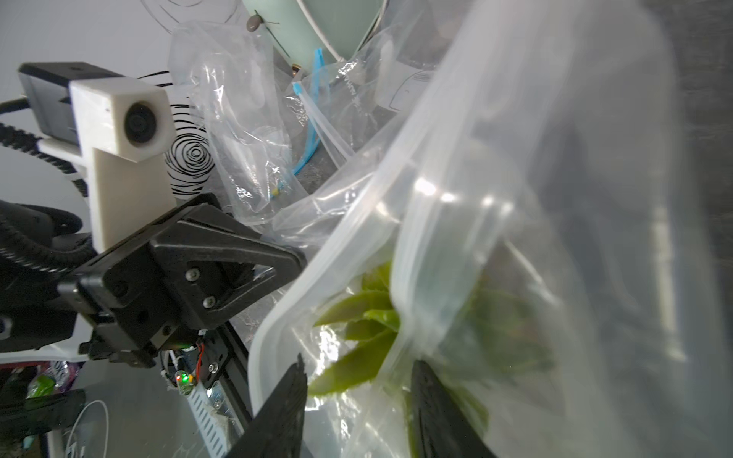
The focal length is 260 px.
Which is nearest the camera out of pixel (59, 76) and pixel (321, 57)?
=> Pixel (59, 76)
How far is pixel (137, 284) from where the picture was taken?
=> Roughly 13.5 centimeters
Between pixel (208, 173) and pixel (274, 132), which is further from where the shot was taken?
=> Pixel (208, 173)
